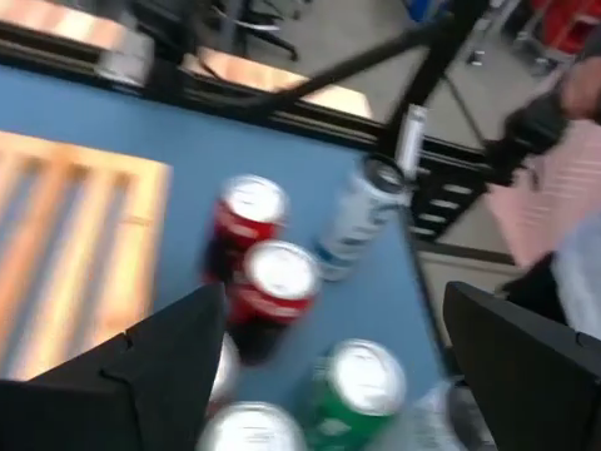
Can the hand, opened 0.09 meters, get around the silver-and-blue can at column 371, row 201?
yes
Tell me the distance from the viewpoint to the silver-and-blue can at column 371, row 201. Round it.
39 centimeters
